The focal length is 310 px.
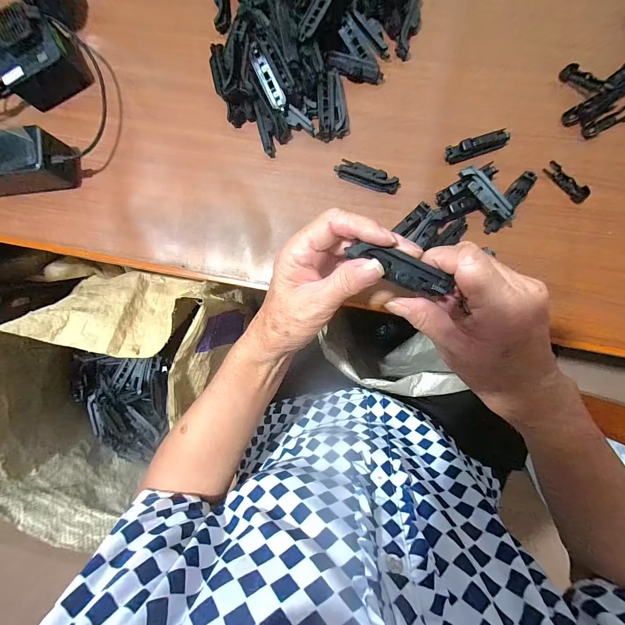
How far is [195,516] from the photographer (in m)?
0.260

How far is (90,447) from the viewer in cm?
50.9

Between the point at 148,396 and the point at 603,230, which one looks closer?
the point at 603,230

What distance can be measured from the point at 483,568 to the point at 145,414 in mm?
475

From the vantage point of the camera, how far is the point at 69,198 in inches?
15.56

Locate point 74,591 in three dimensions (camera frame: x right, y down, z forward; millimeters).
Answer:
(-150, 176, 193)

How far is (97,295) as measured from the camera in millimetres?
442

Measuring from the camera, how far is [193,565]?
214mm

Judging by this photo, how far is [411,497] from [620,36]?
53.6 cm

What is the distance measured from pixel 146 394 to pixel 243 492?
0.283 metres

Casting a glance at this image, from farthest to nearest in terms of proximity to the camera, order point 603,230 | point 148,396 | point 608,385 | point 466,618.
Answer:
point 608,385, point 148,396, point 603,230, point 466,618

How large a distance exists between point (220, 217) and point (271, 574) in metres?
0.354

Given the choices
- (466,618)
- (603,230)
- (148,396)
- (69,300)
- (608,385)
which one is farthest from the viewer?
(608,385)

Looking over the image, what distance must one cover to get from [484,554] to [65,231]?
1.846ft

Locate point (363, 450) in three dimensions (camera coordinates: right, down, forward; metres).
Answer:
(0.053, 0.143, 0.318)

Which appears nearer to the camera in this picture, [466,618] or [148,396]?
[466,618]

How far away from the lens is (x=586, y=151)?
348 millimetres

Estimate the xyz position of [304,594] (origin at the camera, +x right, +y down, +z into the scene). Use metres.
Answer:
(-0.005, 0.172, 0.186)

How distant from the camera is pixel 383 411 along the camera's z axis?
15.23 inches

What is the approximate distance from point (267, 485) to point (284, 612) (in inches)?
4.01

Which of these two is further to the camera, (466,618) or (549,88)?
(549,88)

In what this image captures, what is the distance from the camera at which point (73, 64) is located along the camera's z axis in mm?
372

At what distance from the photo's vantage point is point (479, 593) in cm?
20.0
